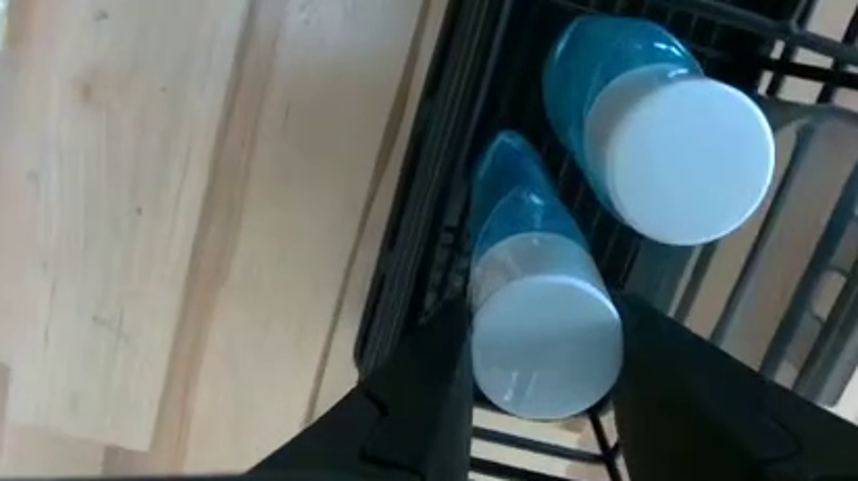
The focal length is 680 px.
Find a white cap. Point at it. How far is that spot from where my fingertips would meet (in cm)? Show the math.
Where the fingertips would meet: pixel (554, 334), depth: about 10.9 cm
White cap: pixel (679, 138), depth: about 8.8 cm
Ahead = object depth - fingertip depth = 8.8 - 10.9 = -2.1 cm
Right of the fingertips: about 1.4 cm
Down from the fingertips: about -2.9 cm
Distance = sqrt(ahead^2 + right^2 + down^2) = sqrt((-2.1)^2 + 1.4^2 + (-2.9)^2) = 3.8 cm
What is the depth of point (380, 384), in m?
0.07
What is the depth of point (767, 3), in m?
0.18
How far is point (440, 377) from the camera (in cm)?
7.7
